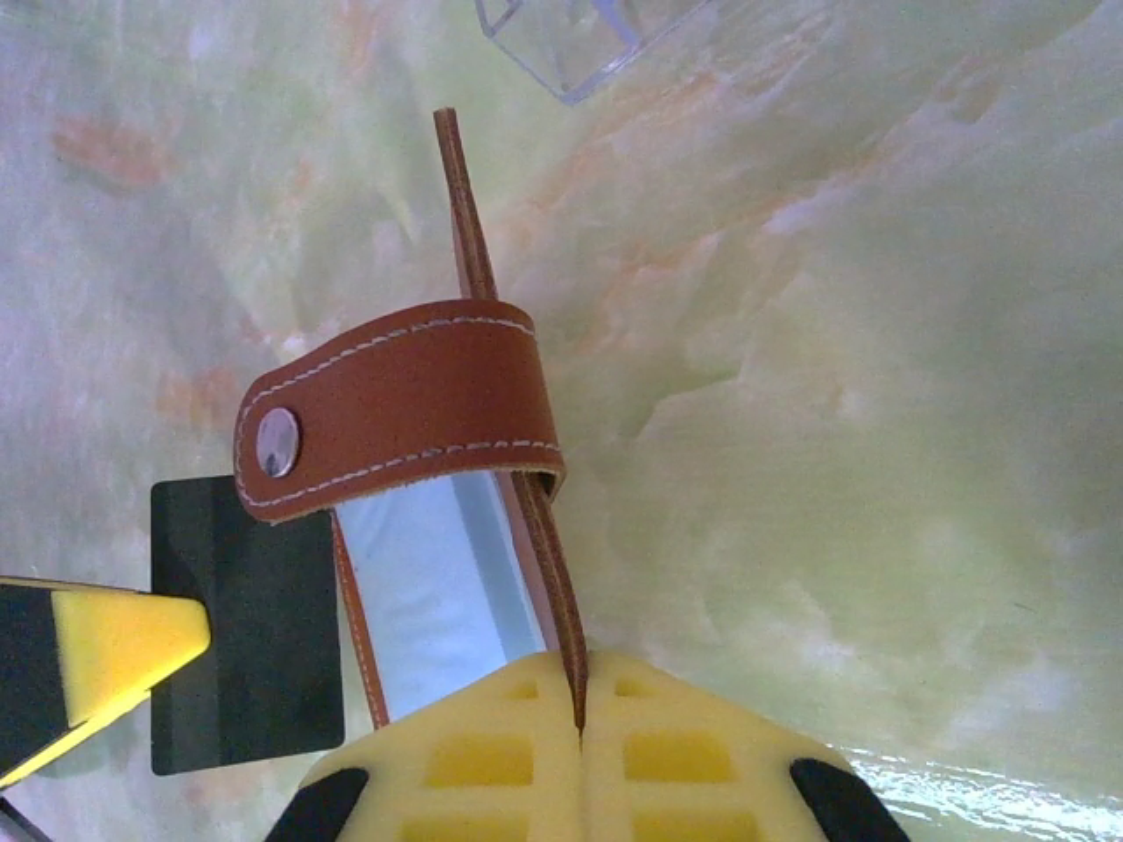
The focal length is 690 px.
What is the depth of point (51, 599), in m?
0.177
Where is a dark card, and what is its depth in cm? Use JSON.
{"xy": [258, 697], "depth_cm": 19.9}
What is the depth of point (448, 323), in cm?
8.5
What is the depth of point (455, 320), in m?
0.085
